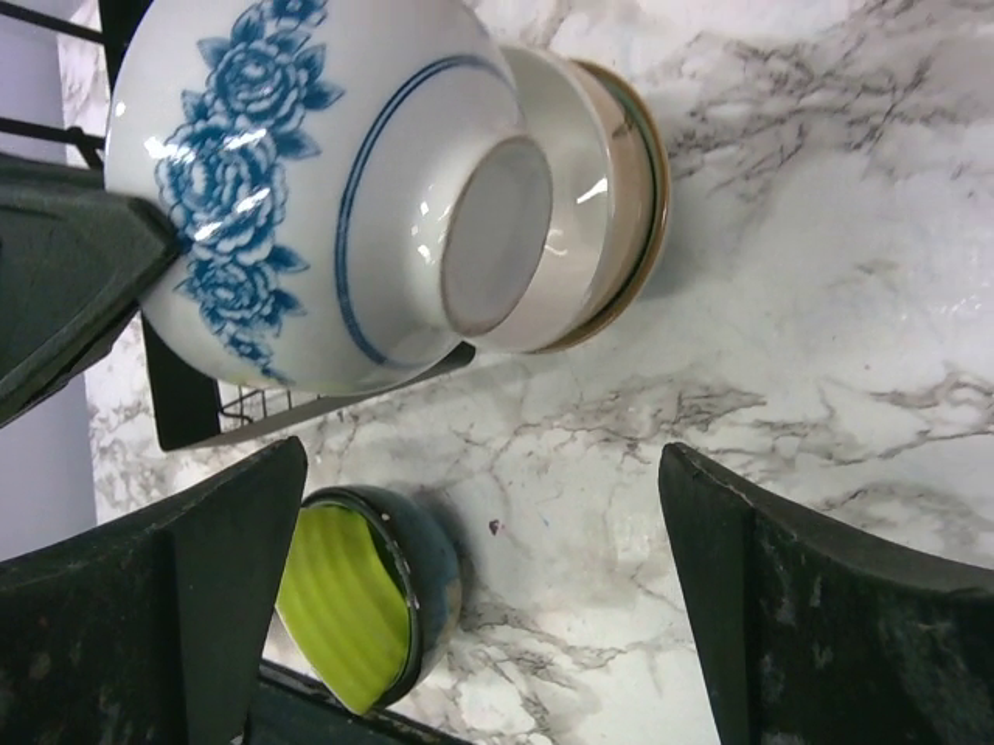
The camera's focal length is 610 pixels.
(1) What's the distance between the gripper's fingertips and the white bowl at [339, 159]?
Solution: Estimated at 74 millimetres.
